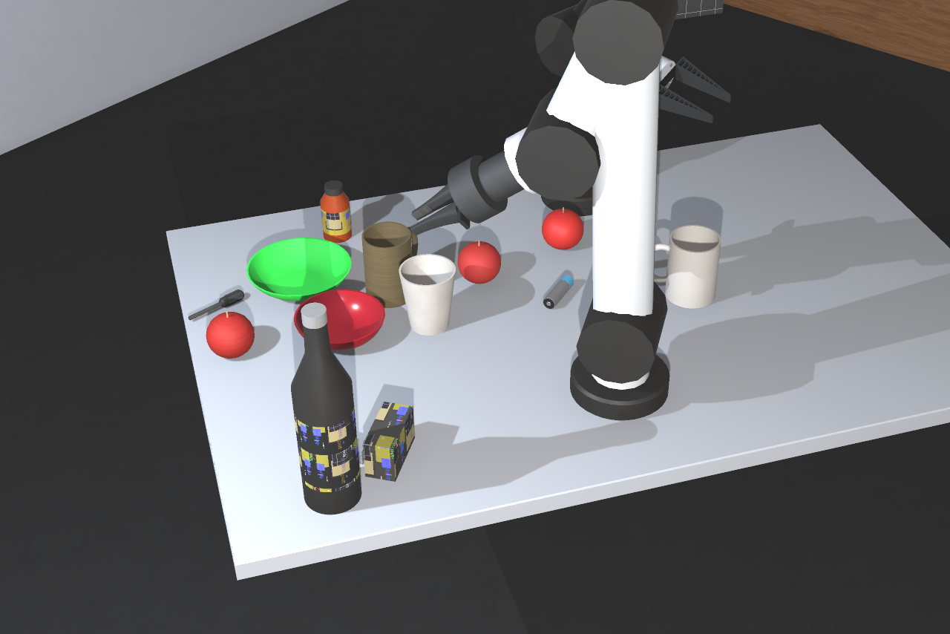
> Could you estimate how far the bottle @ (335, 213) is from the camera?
225 cm
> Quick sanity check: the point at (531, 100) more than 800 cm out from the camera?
No
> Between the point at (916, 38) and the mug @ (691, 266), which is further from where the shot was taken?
The point at (916, 38)
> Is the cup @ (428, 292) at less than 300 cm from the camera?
Yes
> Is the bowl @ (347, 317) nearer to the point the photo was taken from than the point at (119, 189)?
Yes
